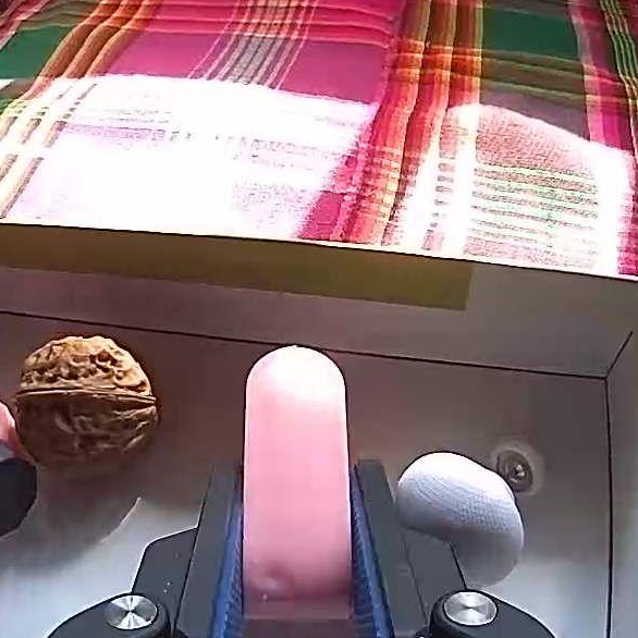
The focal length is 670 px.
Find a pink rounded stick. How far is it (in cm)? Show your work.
Position in the image: (296, 412)
Edge pixels: (244, 482), (348, 482)
Apparent span = 348 − 244 = 104 px
Physical span ≈ 1.7 cm
Depth = focal length × physical span / apparent span = 670 × 1.7 / 104 = 11.0 cm
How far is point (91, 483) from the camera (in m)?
0.136
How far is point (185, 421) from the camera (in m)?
0.142
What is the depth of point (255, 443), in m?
0.111
